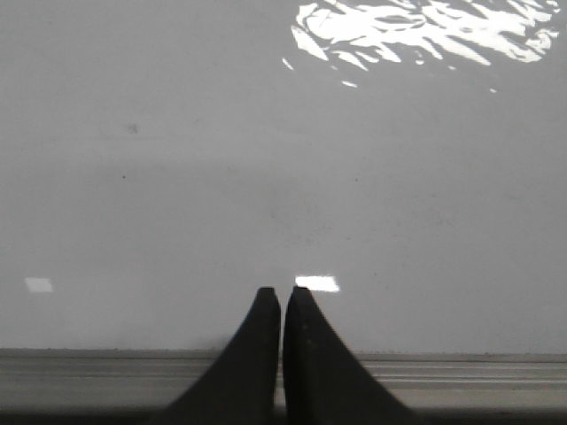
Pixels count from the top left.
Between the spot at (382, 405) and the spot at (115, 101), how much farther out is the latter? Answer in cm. 10.4 cm.
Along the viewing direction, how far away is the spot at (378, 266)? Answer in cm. 16.5 cm.
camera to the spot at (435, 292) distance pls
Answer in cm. 16.4 cm.
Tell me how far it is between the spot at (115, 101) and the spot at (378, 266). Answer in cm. 11.9 cm.
